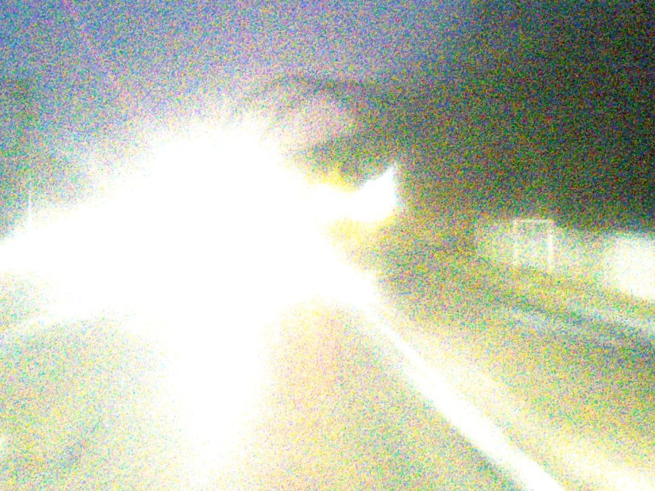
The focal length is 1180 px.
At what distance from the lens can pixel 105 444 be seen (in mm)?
7878

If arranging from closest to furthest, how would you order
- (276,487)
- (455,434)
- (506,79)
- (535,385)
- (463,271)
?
1. (276,487)
2. (455,434)
3. (535,385)
4. (463,271)
5. (506,79)

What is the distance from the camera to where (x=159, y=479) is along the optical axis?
690 centimetres

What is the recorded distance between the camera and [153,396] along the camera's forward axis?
1036 centimetres

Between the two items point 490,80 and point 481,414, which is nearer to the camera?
point 481,414

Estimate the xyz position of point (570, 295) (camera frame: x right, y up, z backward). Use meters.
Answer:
(3.97, -0.78, -19.38)

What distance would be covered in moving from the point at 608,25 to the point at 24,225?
20553 millimetres

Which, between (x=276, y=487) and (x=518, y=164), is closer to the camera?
(x=276, y=487)

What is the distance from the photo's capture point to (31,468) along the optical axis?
744cm

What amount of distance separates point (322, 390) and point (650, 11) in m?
25.2

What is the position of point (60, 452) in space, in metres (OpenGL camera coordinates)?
(-1.75, -1.29, -7.66)

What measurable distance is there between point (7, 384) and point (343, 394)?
10.9 ft

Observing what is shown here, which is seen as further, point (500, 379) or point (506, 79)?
point (506, 79)

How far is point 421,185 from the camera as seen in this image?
207ft

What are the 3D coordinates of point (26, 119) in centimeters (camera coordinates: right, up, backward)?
(-1049, 417, -4051)

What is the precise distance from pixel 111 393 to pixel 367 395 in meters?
2.27

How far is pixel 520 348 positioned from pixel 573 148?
23091mm

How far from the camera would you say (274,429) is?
338 inches

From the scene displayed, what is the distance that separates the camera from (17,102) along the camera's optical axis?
4027cm

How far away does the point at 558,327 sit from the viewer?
1447cm

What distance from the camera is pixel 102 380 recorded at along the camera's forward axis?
11.3 metres

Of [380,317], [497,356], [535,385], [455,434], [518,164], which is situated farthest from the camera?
[518,164]

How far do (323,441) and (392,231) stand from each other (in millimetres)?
63423
